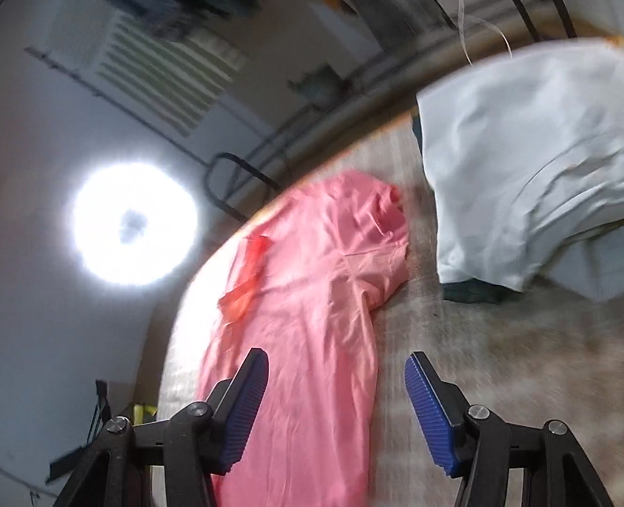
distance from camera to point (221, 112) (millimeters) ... 1345
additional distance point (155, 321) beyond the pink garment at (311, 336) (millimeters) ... 2095
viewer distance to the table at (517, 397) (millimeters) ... 118
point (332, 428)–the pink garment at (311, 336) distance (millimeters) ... 95
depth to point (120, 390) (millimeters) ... 2021
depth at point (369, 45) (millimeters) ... 998
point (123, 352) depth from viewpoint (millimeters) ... 2170
